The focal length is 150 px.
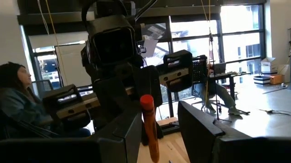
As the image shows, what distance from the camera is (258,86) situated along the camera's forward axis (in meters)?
4.332

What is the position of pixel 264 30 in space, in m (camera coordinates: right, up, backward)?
(3.606, 1.559, -4.401)

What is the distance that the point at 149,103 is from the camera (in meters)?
0.096

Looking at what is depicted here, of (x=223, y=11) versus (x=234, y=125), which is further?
(x=223, y=11)

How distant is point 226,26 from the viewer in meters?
4.155

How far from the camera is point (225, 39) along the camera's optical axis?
4.145 metres

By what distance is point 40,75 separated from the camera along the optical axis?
10.047ft

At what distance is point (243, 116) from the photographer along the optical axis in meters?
2.626

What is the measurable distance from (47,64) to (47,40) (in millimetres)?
503

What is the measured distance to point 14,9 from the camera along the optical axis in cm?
267.8

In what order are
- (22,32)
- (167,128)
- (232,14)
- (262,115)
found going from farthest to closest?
1. (232,14)
2. (22,32)
3. (262,115)
4. (167,128)

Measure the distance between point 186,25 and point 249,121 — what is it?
2605 mm

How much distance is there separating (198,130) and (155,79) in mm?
107

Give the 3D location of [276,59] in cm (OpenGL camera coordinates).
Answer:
(389.3, 65.5, -431.1)

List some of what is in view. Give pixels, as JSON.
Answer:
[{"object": "person", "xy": [17, 104]}]

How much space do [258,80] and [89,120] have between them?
5.476 m

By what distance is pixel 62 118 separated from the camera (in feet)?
0.569

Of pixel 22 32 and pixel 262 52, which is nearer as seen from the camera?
pixel 22 32
